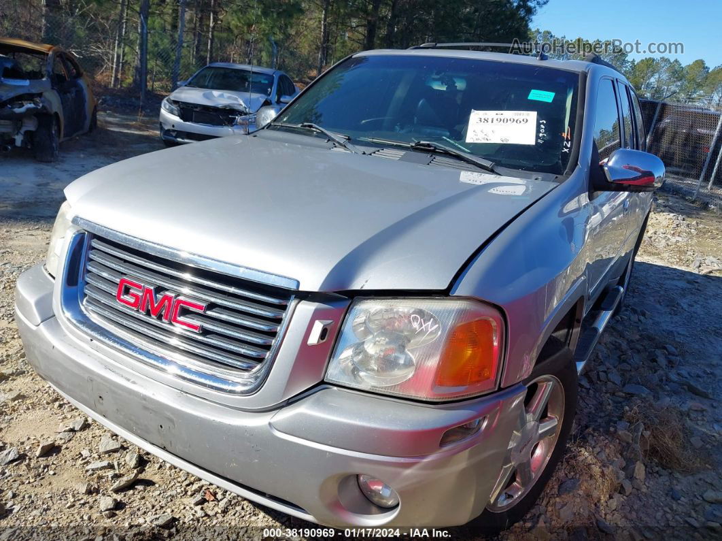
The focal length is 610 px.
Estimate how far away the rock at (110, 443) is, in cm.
264.6
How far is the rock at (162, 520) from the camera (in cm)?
227.3
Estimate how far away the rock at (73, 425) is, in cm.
276.6
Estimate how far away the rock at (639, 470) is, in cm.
288.3
